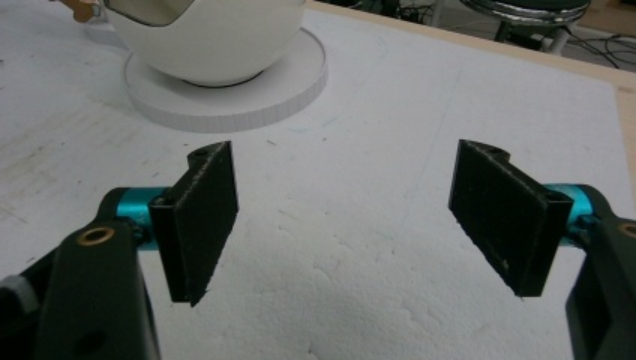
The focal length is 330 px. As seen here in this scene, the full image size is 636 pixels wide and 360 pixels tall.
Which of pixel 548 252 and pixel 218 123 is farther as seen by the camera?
pixel 218 123

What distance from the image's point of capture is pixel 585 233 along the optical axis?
2.99 inches

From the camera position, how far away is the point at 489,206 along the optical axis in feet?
0.30

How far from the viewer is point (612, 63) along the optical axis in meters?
1.64

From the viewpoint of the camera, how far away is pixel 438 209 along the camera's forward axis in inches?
7.42

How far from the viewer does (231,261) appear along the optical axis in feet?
0.54

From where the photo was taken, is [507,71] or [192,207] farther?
[507,71]

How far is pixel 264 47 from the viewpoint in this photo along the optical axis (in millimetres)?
214

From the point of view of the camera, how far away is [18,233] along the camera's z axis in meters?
0.17

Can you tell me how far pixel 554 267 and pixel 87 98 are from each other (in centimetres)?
33.1

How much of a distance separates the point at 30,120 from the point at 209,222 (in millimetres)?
234

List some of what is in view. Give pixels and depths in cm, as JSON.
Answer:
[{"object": "bowl", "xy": [206, 38], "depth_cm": 19.1}, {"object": "white desk cover", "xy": [390, 186], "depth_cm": 19.9}]

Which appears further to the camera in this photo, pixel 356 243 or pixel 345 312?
pixel 356 243

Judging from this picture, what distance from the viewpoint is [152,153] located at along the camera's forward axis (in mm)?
214

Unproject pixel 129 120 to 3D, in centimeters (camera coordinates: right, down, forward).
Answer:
(-13.6, -4.3, 23.6)

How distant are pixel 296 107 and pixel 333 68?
0.234 feet

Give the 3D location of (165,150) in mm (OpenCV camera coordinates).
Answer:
(-101, -19, 216)
